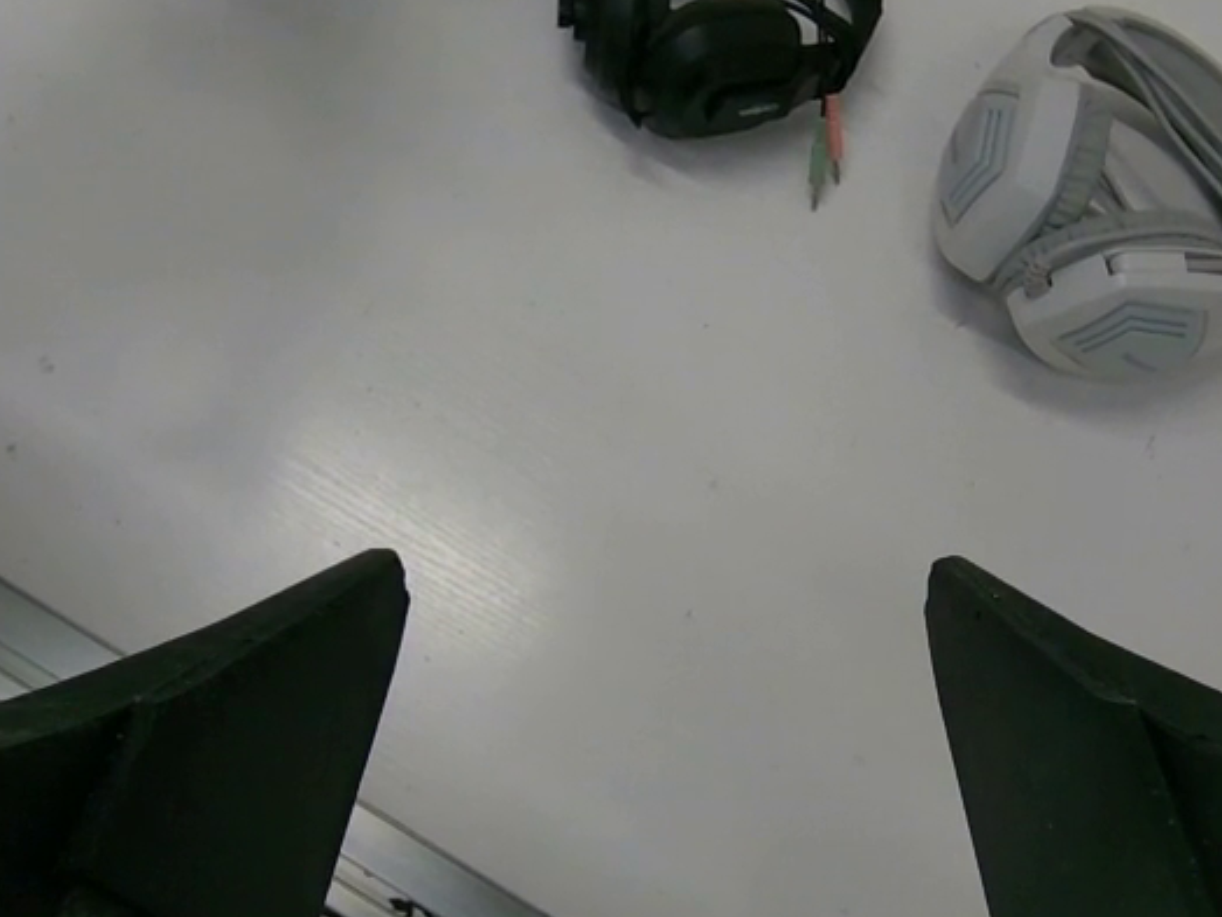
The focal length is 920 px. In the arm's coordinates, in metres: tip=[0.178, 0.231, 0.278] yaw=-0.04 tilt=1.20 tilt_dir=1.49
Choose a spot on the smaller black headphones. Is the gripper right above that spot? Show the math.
Smaller black headphones: pixel (710, 66)
Where the gripper would land: (623, 694)
Gap right in the image ≈ 0.030 m
Gap up in the image ≈ 0.283 m
Image right, in the arm's axes = (cos(yaw), sin(yaw)) = (cos(-0.04), sin(-0.04)) = (0.999, -0.040)
Image up, in the arm's axes = (-sin(yaw), cos(yaw)) = (0.040, 0.999)
Move = gap right × image right + gap up × image up = 0.030 × (0.999, -0.040) + 0.283 × (0.040, 0.999) = (0.041, 0.282) m
New position = tip + move = (0.178, 0.231) + (0.041, 0.282) = (0.219, 0.513) m
Length of the move = √(0.041² + 0.282²) = 0.285 m
Lined up (within 0.02 m)? 0.285 ≥ 0.02, so no
